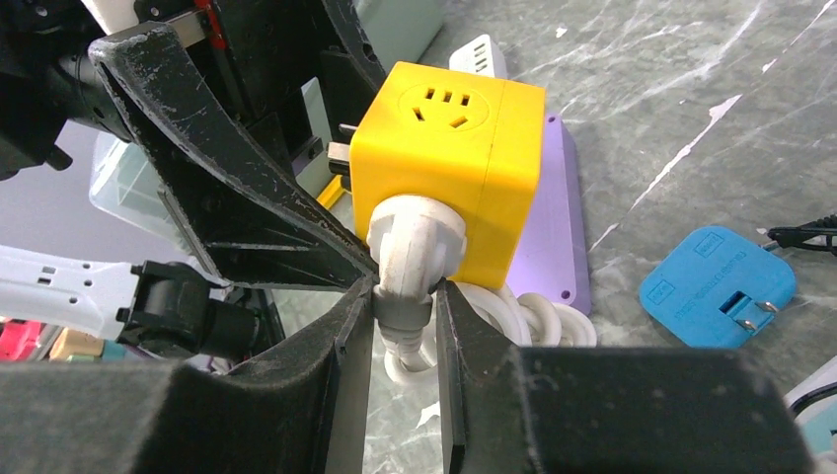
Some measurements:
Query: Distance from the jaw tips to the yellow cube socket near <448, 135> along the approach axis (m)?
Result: 0.029 m
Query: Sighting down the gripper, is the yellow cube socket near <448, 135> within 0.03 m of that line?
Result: No
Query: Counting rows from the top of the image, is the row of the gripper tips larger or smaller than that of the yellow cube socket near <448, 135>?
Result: Larger
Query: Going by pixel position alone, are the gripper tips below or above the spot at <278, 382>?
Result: Above
